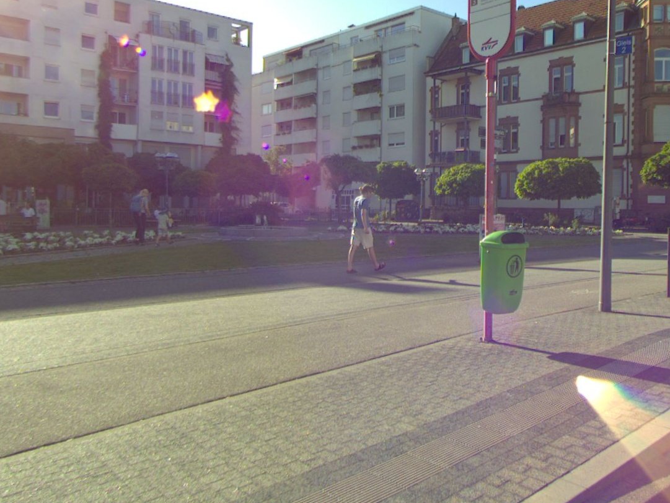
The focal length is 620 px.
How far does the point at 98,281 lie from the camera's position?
432 inches

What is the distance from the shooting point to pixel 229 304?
8774mm

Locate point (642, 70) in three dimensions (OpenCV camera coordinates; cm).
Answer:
(2174, -1229, 4220)

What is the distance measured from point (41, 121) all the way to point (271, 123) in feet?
113

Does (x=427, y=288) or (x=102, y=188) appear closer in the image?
(x=427, y=288)

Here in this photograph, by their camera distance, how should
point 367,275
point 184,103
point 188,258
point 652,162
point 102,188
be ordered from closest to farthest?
point 367,275 < point 188,258 < point 102,188 < point 652,162 < point 184,103

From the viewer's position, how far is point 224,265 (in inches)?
536

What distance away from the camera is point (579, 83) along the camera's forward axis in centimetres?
4589

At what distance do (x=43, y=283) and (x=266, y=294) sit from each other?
4.03 m

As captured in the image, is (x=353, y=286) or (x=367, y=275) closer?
(x=353, y=286)

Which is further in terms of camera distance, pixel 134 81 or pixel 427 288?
pixel 134 81

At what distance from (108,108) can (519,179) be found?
33277 millimetres

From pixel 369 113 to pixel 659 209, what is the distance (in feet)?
105

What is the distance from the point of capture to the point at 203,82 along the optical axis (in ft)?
183

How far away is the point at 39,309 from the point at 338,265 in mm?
6921

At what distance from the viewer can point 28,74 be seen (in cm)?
4720

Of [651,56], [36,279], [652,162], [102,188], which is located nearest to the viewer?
[36,279]

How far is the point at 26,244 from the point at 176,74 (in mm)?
41297

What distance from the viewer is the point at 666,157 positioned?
33.2 m

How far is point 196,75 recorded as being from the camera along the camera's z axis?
5512cm

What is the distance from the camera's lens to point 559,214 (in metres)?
40.1

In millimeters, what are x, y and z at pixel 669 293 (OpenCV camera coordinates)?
(4664, 557, 8530)

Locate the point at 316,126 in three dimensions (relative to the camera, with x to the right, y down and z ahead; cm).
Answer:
(-214, -1406, 7116)
